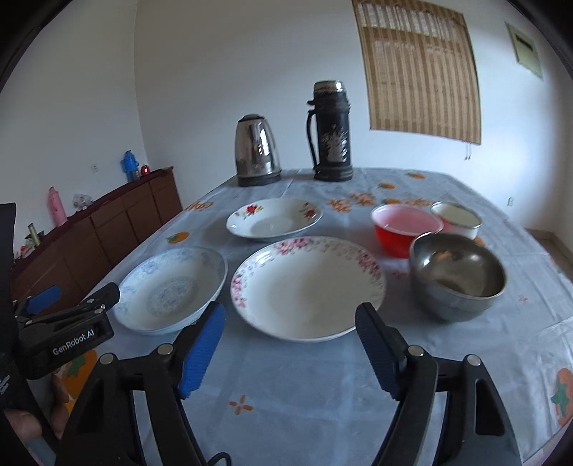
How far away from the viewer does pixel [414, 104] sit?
140.9 centimetres.
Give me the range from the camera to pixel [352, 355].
18.4 centimetres.
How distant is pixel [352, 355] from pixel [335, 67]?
205.6 centimetres.
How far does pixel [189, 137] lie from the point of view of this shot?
200.3 centimetres.
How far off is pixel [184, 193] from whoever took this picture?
240.5 centimetres.
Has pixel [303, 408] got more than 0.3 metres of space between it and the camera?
No.
